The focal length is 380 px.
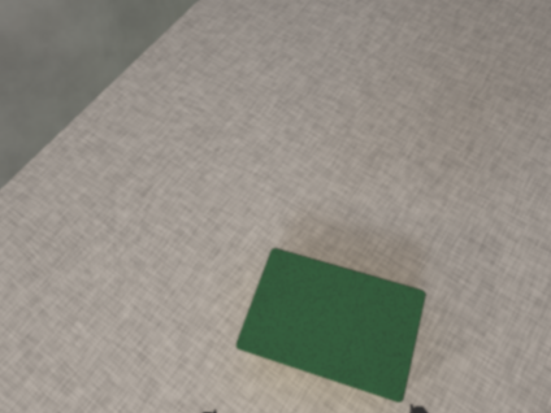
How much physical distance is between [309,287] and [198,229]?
0.11 m

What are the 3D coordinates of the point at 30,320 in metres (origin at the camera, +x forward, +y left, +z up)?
(0.303, 0.176, -0.084)

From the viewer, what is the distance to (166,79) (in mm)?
382

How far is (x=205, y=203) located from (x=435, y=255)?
185mm

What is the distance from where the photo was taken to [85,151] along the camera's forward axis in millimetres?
361

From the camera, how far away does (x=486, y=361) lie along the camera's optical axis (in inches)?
9.34

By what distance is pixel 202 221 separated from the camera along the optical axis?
315 millimetres

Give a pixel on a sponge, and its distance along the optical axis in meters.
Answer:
(334, 324), 0.228 meters

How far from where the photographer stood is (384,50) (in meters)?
0.36

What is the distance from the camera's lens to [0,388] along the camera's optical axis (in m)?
0.29

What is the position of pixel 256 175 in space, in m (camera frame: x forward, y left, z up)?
(0.324, 0.014, 0.025)

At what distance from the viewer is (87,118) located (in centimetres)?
37.6

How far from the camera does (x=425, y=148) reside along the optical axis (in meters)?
0.31
